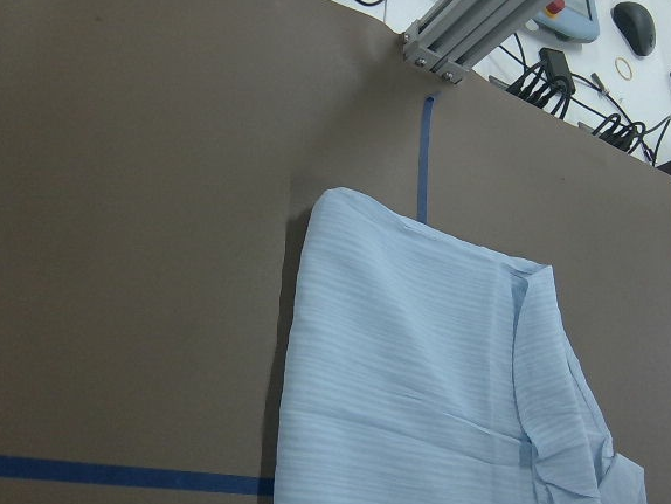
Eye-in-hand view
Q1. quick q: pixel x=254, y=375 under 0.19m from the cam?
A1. No.

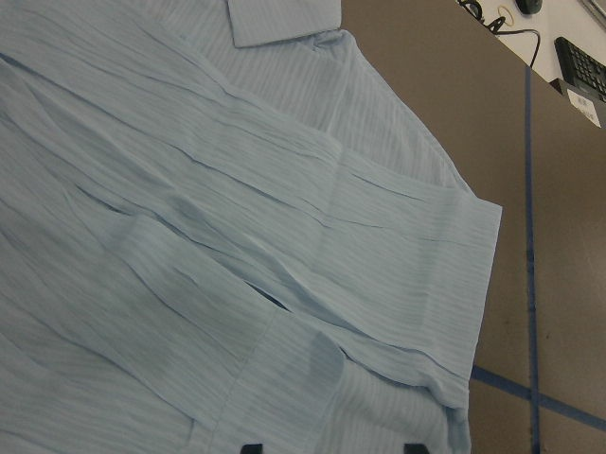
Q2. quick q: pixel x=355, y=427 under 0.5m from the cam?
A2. Yes.

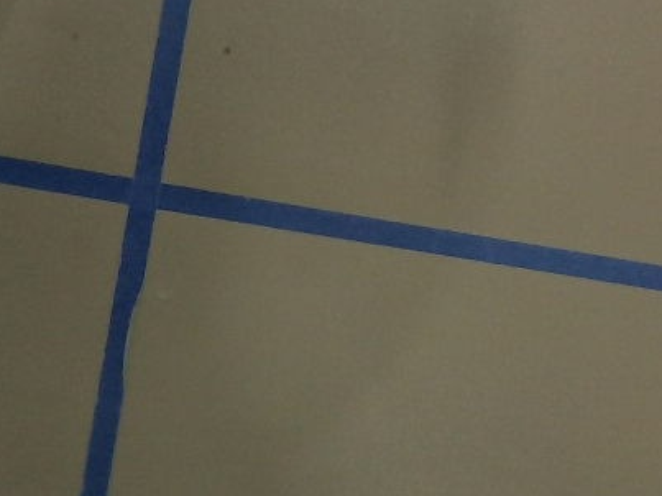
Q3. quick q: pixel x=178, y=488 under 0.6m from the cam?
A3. Yes.

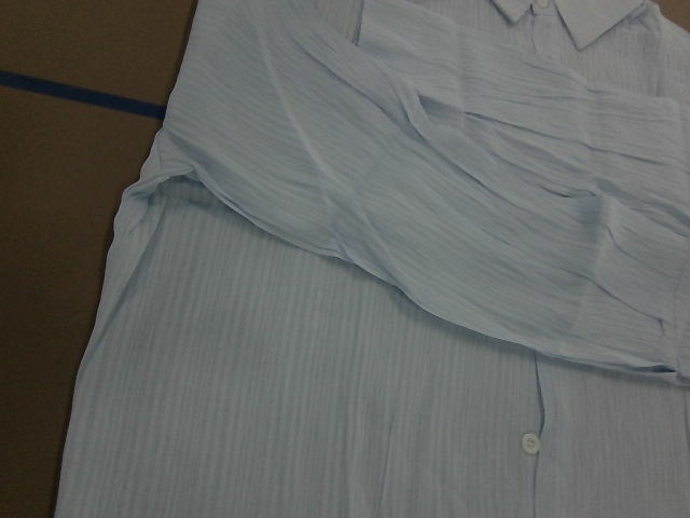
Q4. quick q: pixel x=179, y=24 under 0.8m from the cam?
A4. Yes.

